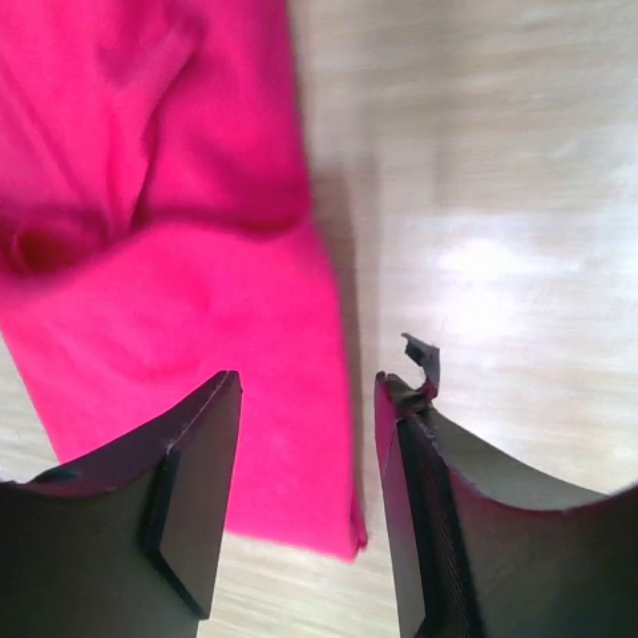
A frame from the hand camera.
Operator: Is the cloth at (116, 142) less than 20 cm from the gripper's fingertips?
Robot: Yep
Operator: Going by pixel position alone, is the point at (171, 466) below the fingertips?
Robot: Yep
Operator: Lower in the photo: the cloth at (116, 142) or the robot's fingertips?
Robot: The robot's fingertips
